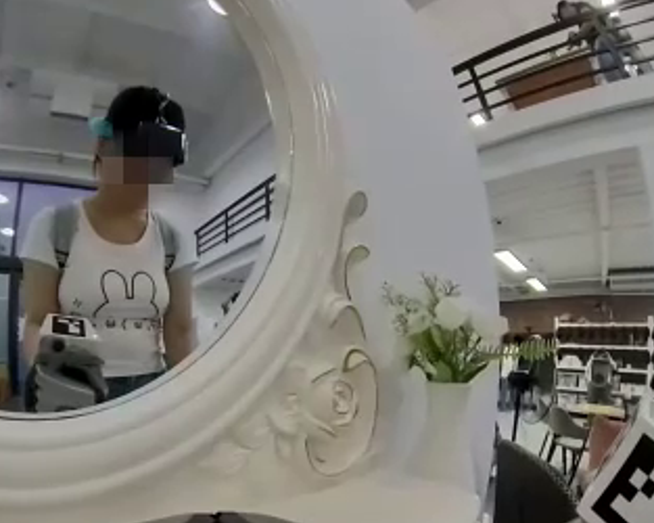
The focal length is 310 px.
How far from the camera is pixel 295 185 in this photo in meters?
0.34

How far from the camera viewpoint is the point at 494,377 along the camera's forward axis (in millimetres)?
850

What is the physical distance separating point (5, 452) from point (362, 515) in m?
0.29

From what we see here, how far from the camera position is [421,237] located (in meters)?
0.54

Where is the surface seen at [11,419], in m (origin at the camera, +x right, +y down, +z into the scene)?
(-0.185, 0.086, 0.109)

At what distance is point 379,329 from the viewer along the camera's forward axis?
0.40m

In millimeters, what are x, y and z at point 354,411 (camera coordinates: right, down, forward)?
(33, 143, 296)

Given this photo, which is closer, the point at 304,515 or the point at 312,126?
the point at 304,515

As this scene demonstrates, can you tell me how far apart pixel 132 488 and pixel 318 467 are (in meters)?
0.19

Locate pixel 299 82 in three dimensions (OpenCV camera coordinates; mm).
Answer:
(-21, -213, 378)

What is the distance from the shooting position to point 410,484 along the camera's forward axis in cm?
31.1

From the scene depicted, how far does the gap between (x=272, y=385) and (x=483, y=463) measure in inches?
32.37

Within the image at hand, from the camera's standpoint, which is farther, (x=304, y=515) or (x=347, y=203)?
(x=347, y=203)

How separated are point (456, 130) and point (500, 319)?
2.384 feet

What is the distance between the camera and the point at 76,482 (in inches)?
4.42

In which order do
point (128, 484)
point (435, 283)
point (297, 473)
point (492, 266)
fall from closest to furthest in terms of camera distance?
point (128, 484), point (297, 473), point (435, 283), point (492, 266)

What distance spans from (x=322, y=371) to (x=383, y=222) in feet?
0.78

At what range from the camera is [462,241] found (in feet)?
2.40

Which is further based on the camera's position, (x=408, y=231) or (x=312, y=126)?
(x=408, y=231)

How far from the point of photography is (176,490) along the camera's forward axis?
170 millimetres

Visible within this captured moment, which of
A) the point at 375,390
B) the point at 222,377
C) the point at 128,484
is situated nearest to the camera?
the point at 128,484

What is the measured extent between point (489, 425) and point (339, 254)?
0.78 meters

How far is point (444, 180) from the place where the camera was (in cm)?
70.8
